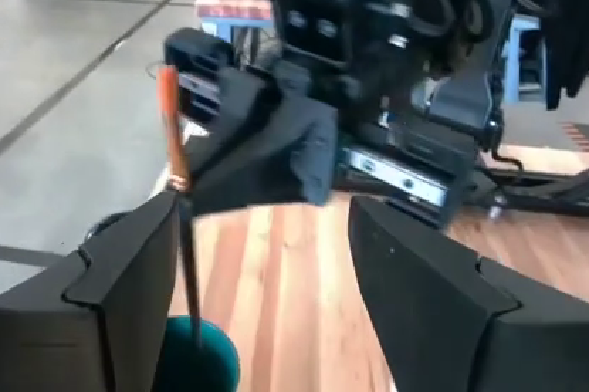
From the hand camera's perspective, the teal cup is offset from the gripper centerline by 0.218 m down.
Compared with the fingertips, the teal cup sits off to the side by 0.032 m left.
